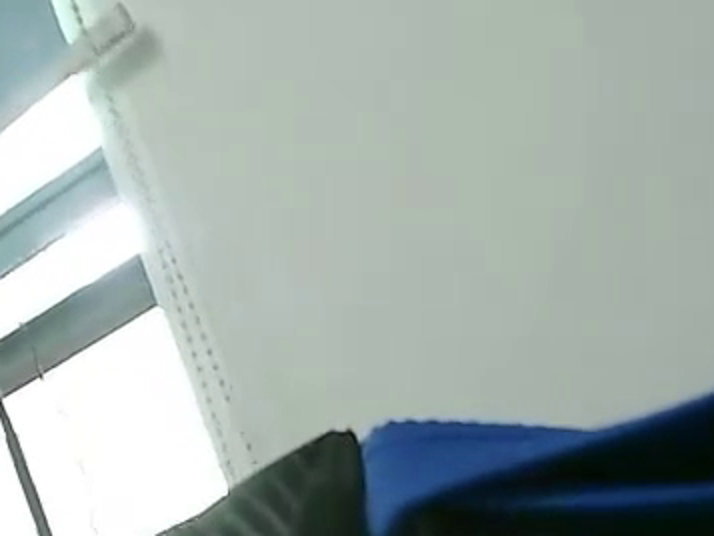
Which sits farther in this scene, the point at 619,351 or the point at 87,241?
the point at 87,241

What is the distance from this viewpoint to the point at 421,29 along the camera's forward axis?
0.705 metres

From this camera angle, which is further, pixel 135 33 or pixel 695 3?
pixel 135 33

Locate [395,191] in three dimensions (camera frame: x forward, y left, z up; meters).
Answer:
(0.719, -0.030, 0.061)

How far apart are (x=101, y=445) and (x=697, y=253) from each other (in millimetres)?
749

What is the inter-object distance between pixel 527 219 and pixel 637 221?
0.081 metres

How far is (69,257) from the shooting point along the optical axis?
1.084 metres

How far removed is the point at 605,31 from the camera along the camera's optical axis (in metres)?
0.637

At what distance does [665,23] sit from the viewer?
24.30 inches

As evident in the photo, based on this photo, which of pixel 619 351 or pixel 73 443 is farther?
pixel 73 443

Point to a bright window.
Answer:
[85,345]

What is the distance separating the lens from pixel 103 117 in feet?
2.827

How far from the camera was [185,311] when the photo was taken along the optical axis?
0.819 metres

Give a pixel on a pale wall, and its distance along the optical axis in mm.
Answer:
(583, 125), 645 mm

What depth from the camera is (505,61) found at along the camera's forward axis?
67.2cm

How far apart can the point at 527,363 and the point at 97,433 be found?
2.023 ft

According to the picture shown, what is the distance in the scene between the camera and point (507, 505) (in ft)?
0.373

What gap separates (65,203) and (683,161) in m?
0.697

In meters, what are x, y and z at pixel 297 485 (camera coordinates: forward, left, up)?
(0.121, 0.008, -0.029)
